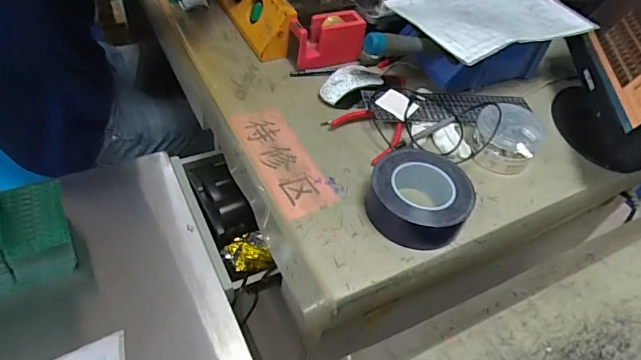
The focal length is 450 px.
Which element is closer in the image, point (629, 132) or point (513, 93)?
point (629, 132)

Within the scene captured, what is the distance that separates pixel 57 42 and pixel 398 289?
2.532 feet

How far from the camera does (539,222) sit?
2.123ft

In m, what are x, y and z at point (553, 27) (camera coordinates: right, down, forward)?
(0.393, -0.258, 0.756)

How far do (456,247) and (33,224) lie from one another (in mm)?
534

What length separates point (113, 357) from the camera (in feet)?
1.113

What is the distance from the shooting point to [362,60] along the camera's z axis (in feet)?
2.721

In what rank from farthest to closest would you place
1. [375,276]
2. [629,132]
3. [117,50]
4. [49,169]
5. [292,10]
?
[117,50], [49,169], [292,10], [629,132], [375,276]

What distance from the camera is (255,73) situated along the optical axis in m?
0.773

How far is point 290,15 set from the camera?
0.762 meters

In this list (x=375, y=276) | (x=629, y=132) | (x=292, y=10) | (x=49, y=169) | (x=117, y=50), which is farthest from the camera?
(x=117, y=50)

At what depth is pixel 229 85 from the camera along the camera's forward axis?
737 millimetres

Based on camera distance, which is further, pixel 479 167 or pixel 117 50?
pixel 117 50

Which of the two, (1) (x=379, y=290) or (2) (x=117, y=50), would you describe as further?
(2) (x=117, y=50)

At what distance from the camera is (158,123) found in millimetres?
989

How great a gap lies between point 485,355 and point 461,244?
14.4 centimetres

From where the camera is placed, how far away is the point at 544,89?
841mm

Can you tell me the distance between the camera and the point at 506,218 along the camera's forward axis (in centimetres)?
61.3

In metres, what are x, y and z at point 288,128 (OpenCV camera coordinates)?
(-0.049, -0.078, 0.687)

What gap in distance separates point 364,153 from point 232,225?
240 millimetres

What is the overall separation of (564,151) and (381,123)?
299 millimetres

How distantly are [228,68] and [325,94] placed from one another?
178 mm

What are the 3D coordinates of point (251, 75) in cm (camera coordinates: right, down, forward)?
(-11.8, -17.8, 76.5)
